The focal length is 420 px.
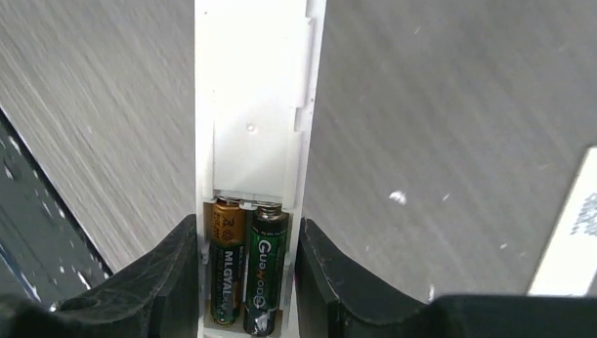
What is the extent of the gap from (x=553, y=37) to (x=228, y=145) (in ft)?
0.722

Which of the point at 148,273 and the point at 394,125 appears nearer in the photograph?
the point at 148,273

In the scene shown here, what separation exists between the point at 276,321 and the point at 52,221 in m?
0.227

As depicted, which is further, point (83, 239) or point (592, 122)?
point (83, 239)

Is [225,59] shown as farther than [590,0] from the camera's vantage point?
No

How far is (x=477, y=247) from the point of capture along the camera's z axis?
265 mm

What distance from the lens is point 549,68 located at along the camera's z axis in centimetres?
24.8

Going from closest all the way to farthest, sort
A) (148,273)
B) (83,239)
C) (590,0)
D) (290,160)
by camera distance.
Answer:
(148,273) → (290,160) → (590,0) → (83,239)

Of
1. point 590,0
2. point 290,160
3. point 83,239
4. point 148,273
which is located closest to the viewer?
point 148,273

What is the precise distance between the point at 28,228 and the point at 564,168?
0.348 metres

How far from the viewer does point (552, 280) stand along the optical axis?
0.262 m

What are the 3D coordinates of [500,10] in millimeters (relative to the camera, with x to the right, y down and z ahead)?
(111, -88, 246)

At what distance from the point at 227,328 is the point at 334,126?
158mm

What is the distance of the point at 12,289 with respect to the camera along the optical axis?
0.948 ft

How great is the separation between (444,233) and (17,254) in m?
0.294

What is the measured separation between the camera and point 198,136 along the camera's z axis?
4.22 inches

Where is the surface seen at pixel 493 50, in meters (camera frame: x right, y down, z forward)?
(0.109, -0.067, 0.249)

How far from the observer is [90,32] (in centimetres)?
26.3

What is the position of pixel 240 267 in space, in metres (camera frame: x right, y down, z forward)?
(-0.017, 0.029, 0.122)

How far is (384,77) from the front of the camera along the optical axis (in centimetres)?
25.5

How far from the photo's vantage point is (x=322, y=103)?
0.850 ft

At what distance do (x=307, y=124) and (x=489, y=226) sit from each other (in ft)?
0.651

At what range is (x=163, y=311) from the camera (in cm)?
7.6
